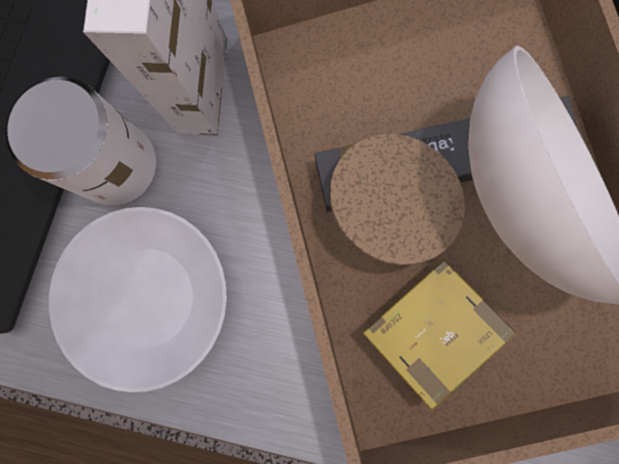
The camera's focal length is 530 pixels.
Query: Depth estimate for the plate at pixel (137, 299), please.
Result: Roughly 44.4cm.
Query: Quick one: depth of pixel (386, 131)?
Result: Roughly 45.3cm.
Query: Along the viewing direction, how far away is pixel (386, 432)?
Result: Roughly 42.2cm.
Query: depth of the bowl at pixel (538, 191)
Result: Roughly 27.3cm.
Query: I want the one farther from the camera, pixel (558, 272) or pixel (406, 249).
Result: Pixel (406, 249).
Query: Would the can at pixel (79, 143) be more than 60cm from the camera in this shot?
Result: No.
Query: How much farther from the camera is pixel (35, 402) than pixel (143, 46)?
Result: Roughly 86.3cm.
